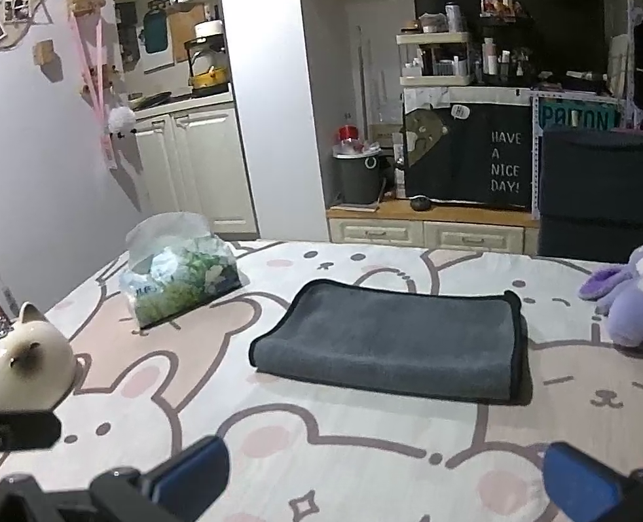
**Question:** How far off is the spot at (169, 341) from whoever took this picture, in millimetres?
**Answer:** 646 millimetres

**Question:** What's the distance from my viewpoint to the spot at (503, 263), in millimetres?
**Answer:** 702 millimetres

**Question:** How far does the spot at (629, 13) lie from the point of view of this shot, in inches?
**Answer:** 58.5 inches

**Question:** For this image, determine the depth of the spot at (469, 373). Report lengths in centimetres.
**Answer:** 45.5 centimetres

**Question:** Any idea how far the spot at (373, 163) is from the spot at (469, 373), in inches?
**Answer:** 80.4 inches

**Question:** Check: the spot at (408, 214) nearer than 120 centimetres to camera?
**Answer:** No

